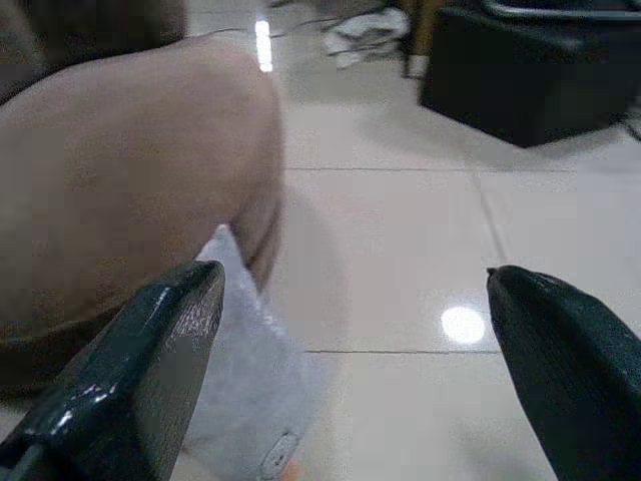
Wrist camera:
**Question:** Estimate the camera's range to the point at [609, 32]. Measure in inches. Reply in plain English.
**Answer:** Seen from the camera, the point at [609, 32] lies at a depth of 39.3 in.

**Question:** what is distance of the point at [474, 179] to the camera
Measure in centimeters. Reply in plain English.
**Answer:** The distance from the camera to the point at [474, 179] is 110.8 cm.

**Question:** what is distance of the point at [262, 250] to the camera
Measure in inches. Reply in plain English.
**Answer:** The distance between the lens and the point at [262, 250] is 30.9 in.

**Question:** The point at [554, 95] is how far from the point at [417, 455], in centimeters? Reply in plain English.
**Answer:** The point at [417, 455] and the point at [554, 95] are 93.9 cm apart.

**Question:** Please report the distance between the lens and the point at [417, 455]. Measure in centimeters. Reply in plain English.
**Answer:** The range from the camera to the point at [417, 455] is 68.3 cm.

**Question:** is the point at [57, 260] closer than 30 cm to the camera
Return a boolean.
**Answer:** false

